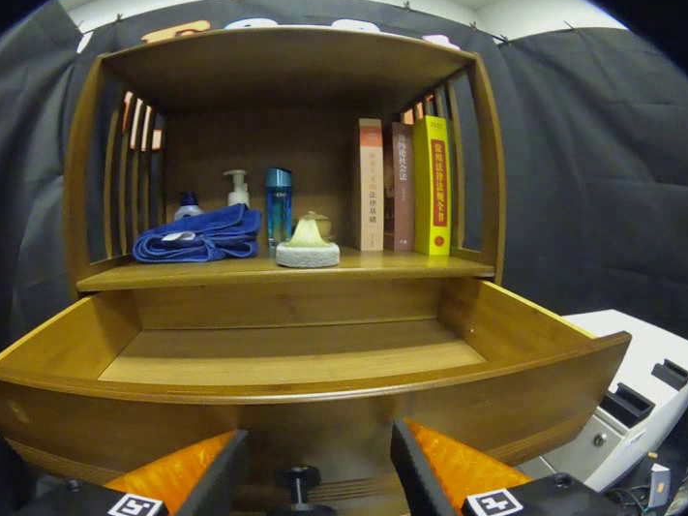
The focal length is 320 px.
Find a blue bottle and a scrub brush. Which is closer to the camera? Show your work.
Blue bottle: pixel (279, 217), depth: about 62.9 cm
Scrub brush: pixel (304, 251), depth: about 35.2 cm
Compare the depths: 35.2 < 62.9
Answer: scrub brush
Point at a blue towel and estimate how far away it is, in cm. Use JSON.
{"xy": [226, 227], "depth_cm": 45.4}
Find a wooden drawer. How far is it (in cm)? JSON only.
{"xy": [300, 360], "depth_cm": 39.3}
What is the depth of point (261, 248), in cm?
59.6
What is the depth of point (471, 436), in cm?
15.1
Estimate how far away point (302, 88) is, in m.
0.486
